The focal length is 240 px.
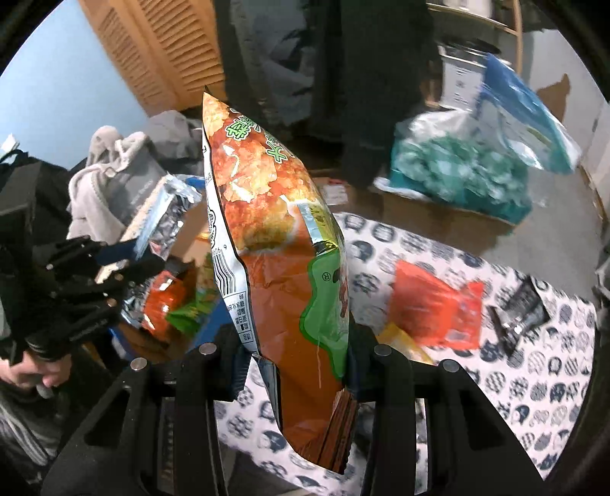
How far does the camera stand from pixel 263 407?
0.857 ft

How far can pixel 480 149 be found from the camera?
1.138 feet

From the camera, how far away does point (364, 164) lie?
436 mm

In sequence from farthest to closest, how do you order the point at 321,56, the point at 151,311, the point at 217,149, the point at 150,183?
the point at 150,183 > the point at 321,56 > the point at 151,311 > the point at 217,149

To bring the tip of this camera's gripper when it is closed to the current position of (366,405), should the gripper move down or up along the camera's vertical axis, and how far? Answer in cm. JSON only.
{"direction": "down", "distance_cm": 16.4}

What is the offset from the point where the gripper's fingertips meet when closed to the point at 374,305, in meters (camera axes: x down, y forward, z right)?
(0.046, 0.184, 0.110)

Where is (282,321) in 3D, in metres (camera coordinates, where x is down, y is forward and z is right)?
(0.024, 0.074, -0.004)

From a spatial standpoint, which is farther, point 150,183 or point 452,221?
point 150,183

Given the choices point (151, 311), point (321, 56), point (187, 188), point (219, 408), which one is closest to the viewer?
point (187, 188)

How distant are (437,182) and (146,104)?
130.6cm

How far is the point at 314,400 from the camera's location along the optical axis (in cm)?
7.6

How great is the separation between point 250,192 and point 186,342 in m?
0.359

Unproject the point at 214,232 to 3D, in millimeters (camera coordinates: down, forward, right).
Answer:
(-5, 81, -29)

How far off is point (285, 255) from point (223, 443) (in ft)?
1.094

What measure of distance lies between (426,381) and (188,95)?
103.8 centimetres

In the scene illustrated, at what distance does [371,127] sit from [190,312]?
437 millimetres

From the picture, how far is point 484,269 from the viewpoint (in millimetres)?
268

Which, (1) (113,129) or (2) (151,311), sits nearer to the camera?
(2) (151,311)

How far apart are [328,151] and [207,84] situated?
51.6cm

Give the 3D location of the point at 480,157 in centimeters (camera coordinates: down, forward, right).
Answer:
(-17.5, 33.0, 36.3)

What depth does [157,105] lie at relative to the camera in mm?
846

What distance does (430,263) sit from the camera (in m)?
0.308

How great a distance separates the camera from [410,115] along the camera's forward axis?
44.0cm

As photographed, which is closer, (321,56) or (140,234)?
(140,234)

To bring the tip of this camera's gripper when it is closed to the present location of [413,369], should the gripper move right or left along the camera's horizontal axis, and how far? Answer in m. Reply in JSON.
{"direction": "right", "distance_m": 0.042}

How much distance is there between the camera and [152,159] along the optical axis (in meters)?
0.602

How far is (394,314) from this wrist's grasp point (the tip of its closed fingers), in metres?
0.213
